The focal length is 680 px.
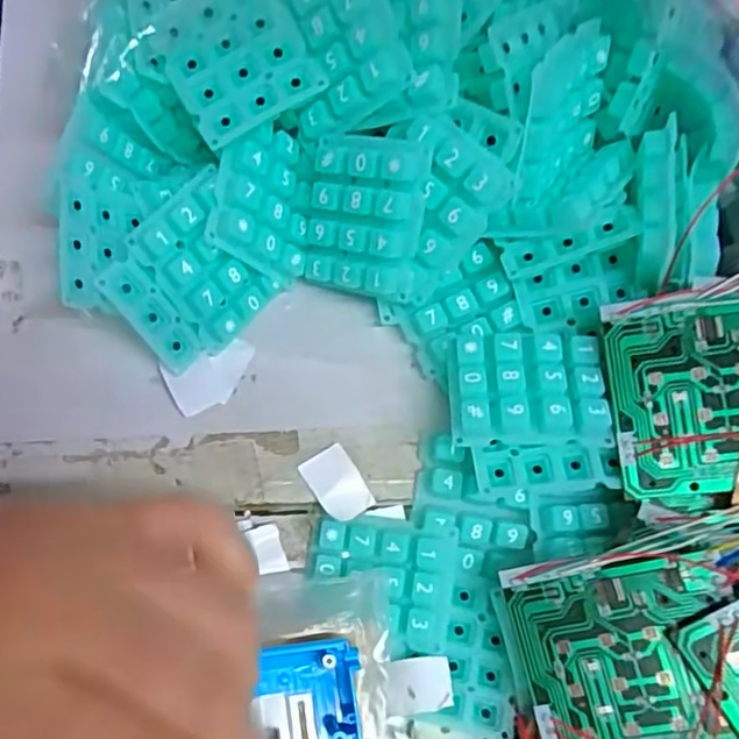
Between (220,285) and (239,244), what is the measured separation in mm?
19

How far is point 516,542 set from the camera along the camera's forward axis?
27.7cm

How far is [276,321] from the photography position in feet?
0.98

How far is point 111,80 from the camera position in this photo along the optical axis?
26.4 centimetres

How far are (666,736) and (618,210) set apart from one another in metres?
0.19

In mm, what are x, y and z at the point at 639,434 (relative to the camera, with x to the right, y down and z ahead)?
(98, 26, 267)

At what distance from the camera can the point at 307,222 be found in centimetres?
29.3

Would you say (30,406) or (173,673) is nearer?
(173,673)

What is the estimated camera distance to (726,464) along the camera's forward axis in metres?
0.26

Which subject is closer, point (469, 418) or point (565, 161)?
point (469, 418)

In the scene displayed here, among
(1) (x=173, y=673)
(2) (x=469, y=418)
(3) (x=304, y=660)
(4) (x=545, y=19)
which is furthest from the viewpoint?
(4) (x=545, y=19)

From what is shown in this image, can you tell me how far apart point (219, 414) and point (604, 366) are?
5.97 inches

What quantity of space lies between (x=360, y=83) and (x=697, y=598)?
223 millimetres

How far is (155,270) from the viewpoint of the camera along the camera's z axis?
0.27 meters

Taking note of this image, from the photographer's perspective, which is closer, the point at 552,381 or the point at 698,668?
the point at 698,668

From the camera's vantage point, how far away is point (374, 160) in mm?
273

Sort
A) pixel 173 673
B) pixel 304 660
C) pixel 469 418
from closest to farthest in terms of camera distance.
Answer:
pixel 173 673
pixel 304 660
pixel 469 418

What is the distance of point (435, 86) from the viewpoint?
276 millimetres

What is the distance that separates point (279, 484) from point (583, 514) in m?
0.12

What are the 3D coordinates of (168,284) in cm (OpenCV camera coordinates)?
(-8.1, -3.3, 26.8)

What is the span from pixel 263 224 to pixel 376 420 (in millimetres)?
92

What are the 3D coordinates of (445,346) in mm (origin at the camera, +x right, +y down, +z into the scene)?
(29, -8, 291)

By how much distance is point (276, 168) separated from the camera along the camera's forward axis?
0.937 ft
